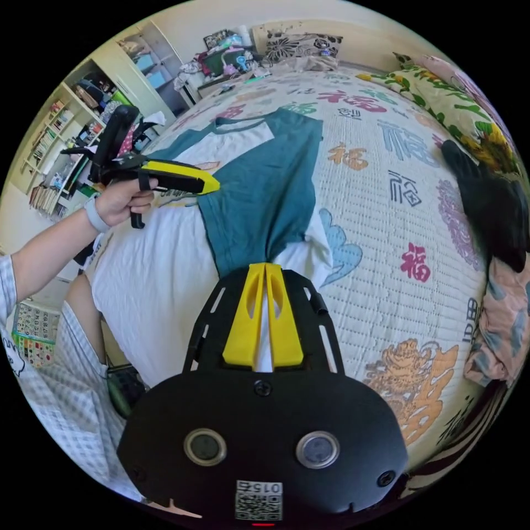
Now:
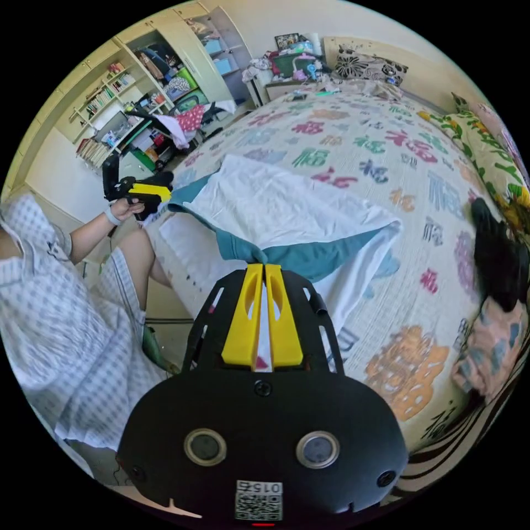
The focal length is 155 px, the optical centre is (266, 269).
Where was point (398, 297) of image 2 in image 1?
[370, 305]
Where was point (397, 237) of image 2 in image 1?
[350, 208]
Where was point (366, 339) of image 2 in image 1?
hidden
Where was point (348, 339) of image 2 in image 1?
hidden
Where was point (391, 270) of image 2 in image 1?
[349, 264]
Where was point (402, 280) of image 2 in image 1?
[372, 274]
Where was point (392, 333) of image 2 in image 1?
[368, 361]
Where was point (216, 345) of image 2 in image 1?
on the gripper
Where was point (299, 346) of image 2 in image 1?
on the gripper
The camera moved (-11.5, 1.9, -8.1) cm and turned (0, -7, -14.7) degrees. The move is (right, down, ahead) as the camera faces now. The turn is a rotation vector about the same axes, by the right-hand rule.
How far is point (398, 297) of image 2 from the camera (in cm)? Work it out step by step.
In image 1: (370, 305)
Lens distortion: too large to triangulate
Depth ≈ 21.1 cm
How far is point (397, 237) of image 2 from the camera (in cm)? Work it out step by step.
In image 1: (350, 208)
Lens distortion: too large to triangulate
Depth ≈ 24.0 cm
